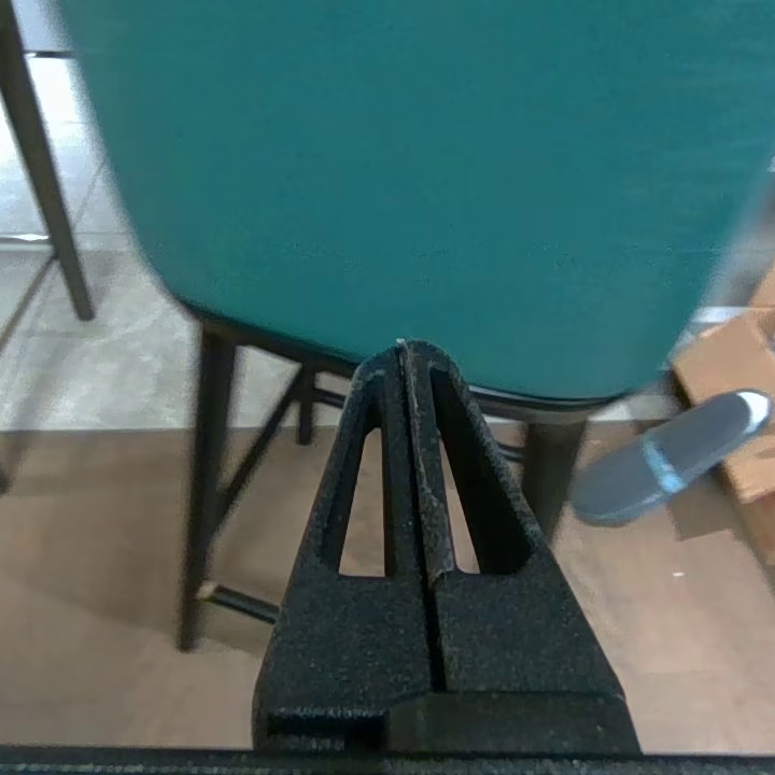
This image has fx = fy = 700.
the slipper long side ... 297 millimetres
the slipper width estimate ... 94 millimetres
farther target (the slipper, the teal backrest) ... the slipper
